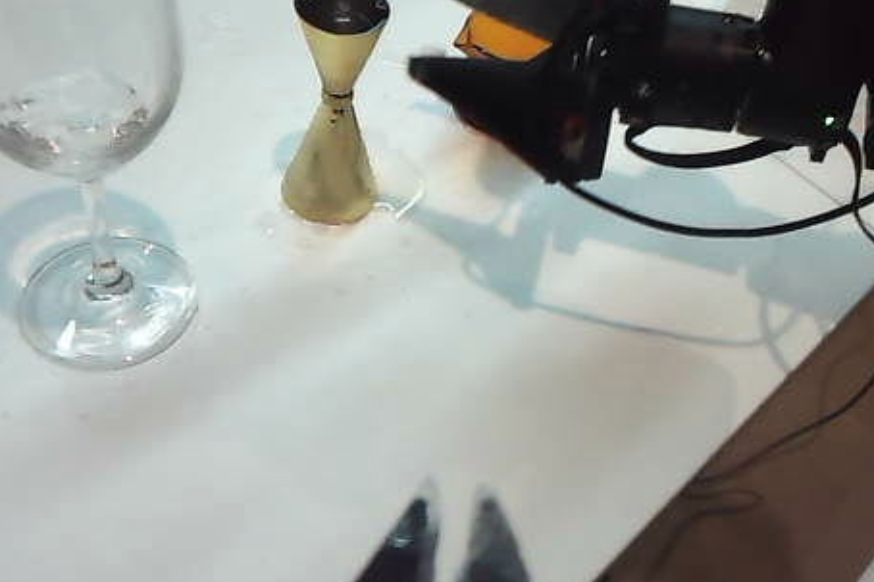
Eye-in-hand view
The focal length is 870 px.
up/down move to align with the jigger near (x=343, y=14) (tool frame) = 4.9 centimeters down
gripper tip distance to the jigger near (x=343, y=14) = 33.9 centimeters
